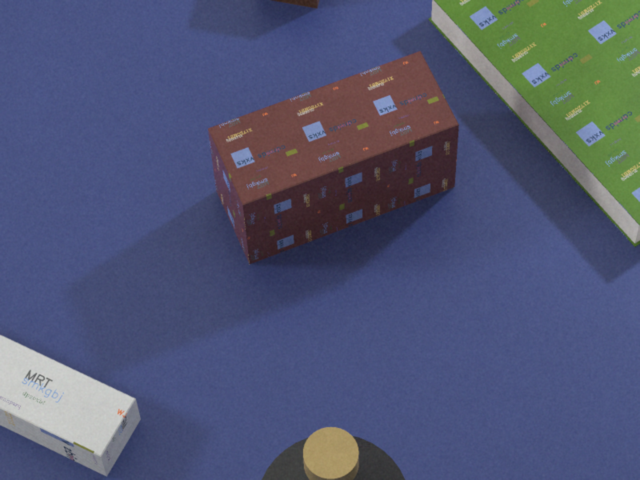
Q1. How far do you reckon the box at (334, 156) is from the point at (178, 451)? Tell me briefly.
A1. 0.23 m or so.

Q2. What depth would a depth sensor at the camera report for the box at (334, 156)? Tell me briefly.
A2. About 1.49 m.

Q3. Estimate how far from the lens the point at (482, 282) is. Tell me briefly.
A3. Around 1.54 m.

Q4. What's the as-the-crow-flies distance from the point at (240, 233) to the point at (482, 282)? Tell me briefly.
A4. Around 0.18 m, point to point.

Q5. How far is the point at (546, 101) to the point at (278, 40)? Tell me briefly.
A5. Just about 0.22 m.

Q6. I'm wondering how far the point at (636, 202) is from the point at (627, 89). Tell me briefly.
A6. They're about 0.09 m apart.

